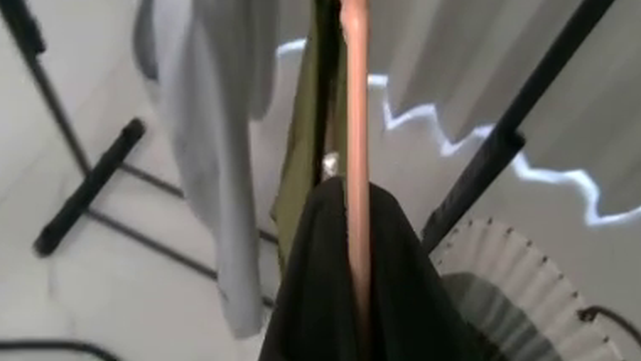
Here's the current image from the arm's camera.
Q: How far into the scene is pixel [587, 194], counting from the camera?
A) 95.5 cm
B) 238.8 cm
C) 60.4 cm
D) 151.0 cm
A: D) 151.0 cm
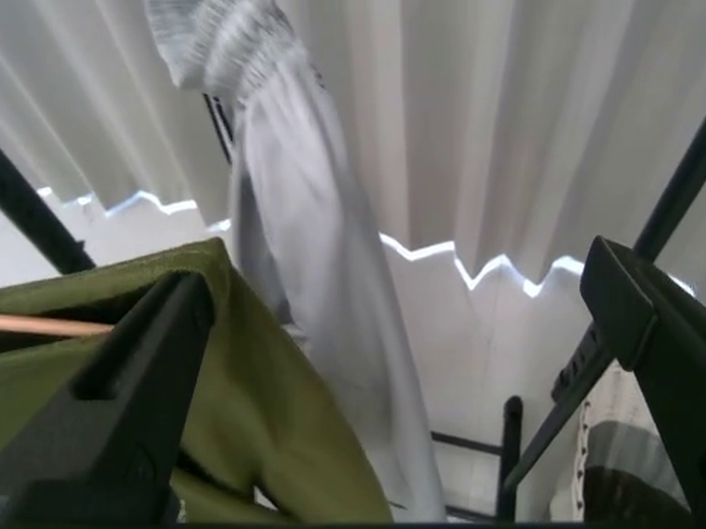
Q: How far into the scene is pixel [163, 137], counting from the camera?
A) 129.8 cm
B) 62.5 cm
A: A) 129.8 cm
